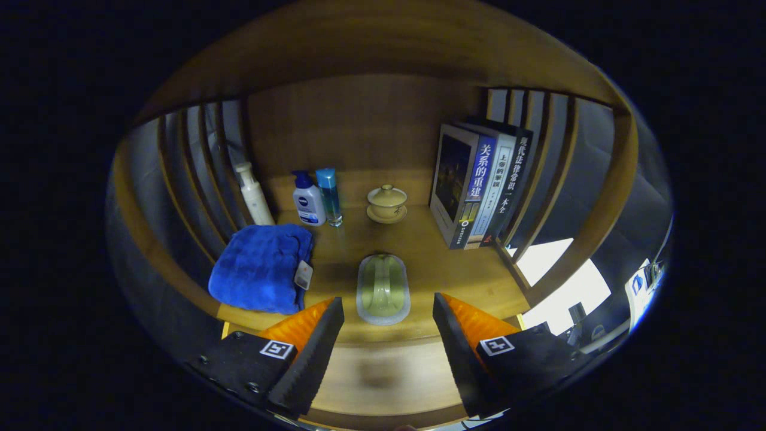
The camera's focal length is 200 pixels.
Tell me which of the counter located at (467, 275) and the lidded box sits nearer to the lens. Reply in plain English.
Weighing the counter against the lidded box for camera distance, the nearer is the lidded box.

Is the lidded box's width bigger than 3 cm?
yes

